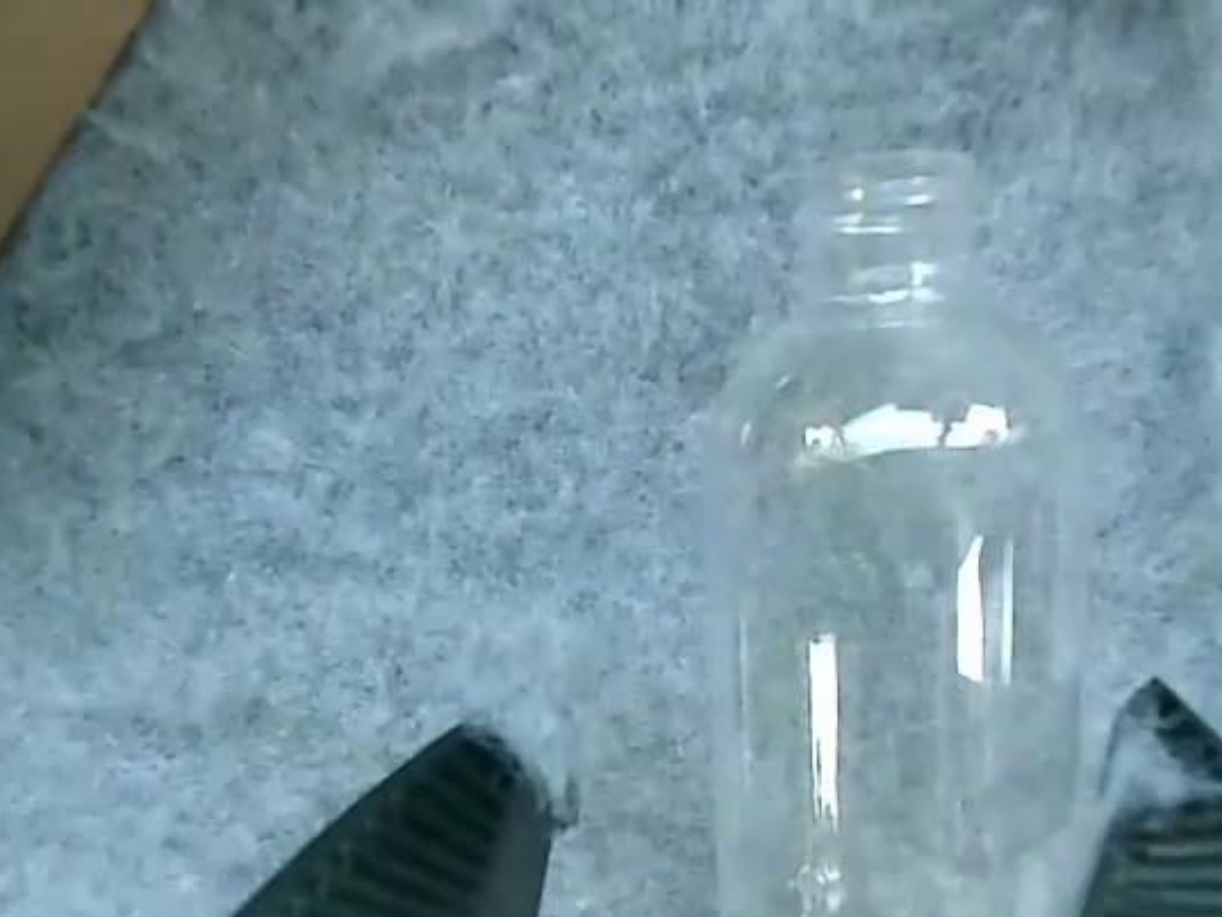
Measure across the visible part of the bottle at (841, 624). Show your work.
Real size ≈ 5.0 cm
Opposite edges: (712, 628), (1080, 618)
Size in the image = √((1080 - 712)² + (628 - 618)²) = 368 px
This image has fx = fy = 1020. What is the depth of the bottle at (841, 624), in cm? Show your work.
Distance = focal length × real size / size in the image = 1020 × 5.0 / 368 = 13.9 cm
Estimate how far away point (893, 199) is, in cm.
13.0
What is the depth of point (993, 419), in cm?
13.5
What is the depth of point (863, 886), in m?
0.146
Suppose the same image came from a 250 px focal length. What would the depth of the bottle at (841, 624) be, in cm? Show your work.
Distance = focal length × real size / size in the image = 250 × 5.0 / 368 = 3.4 cm
